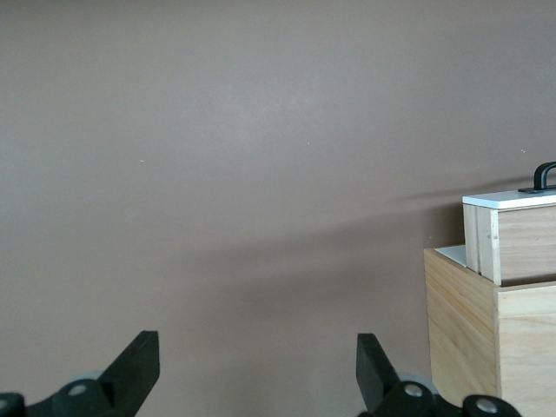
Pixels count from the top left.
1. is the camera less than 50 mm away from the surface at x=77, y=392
no
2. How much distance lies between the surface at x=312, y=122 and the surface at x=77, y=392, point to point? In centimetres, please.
Just about 50.8 cm.
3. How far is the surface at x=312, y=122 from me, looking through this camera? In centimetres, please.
The surface at x=312, y=122 sits about 55.5 cm away.
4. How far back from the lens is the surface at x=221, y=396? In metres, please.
The surface at x=221, y=396 sits about 0.624 m away.
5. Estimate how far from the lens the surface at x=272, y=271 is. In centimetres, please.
The camera is 59.0 cm from the surface at x=272, y=271.
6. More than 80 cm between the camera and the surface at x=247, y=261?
no
